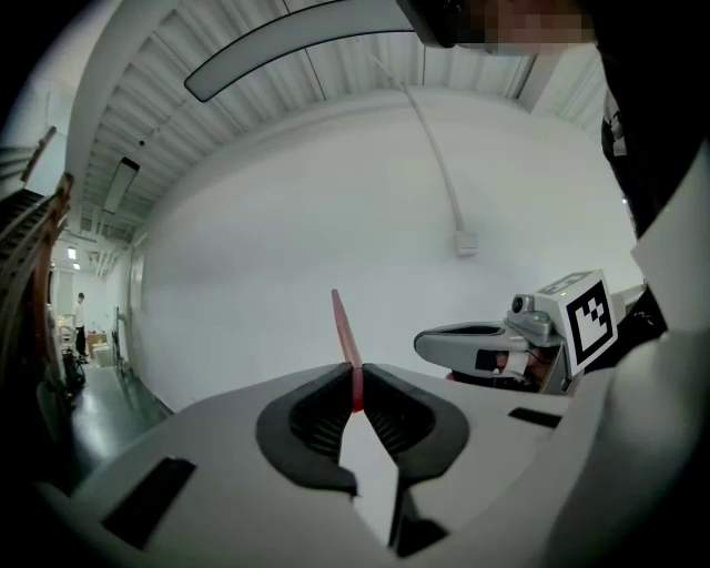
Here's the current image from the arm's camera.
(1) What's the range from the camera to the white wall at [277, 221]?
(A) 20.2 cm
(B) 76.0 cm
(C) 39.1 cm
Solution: B
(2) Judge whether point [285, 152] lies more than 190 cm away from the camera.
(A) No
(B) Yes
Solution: A
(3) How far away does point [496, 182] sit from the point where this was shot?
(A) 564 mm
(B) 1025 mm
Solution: A
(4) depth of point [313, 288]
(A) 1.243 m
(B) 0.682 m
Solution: B
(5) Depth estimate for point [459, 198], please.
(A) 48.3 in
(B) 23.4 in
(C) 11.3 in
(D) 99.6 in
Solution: B
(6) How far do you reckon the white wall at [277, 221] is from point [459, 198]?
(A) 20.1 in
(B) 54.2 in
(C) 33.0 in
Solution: C
